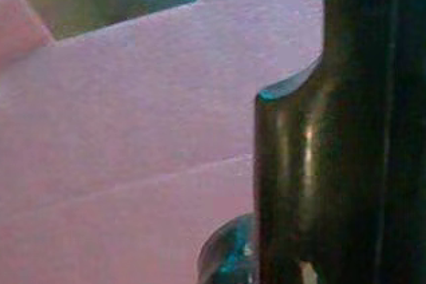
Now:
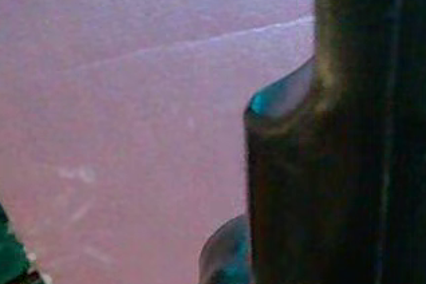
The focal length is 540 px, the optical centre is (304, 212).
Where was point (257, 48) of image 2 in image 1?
[238, 177]
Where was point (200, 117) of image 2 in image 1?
[182, 248]
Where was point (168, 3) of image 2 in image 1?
[143, 139]
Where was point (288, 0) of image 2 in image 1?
hidden
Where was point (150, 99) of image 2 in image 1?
[129, 234]
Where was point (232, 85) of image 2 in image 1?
[214, 214]
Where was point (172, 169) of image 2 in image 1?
out of view
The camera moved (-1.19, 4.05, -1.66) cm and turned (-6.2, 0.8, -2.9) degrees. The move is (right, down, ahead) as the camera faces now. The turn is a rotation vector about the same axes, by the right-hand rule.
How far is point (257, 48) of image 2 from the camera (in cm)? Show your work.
In image 1: (238, 177)
Lens distortion: small
With the camera's turn undone = (238, 177) rotated by (6.2, -0.8, 2.9) degrees = (233, 114)
Disparity in y = 114 - 48 = 66 px
Pixels from centre = 114 - 212 = -98 px
Depth = (focal length × move down - pixels from centre × move ahead) / disparity = (540 × 4.05 - (-98) × (-1.66)) / 66 = (2187 - 162.68) / 66 = 2024.32 / 66 = 30.7 cm
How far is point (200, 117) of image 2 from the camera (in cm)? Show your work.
In image 1: (182, 248)
Lens distortion: small
With the camera's turn undone = (182, 248) rotated by (6.2, -0.8, 2.9) degrees = (174, 183)
Disparity in y = 183 - 117 = 66 px
Pixels from centre = 183 - 212 = -29 px
Depth = (focal length × move down - pixels from centre × move ahead) / disparity = (540 × 4.05 - (-29) × (-1.66)) / 66 = (2187 - 48.14) / 66 = 2138.86 / 66 = 32.4 cm
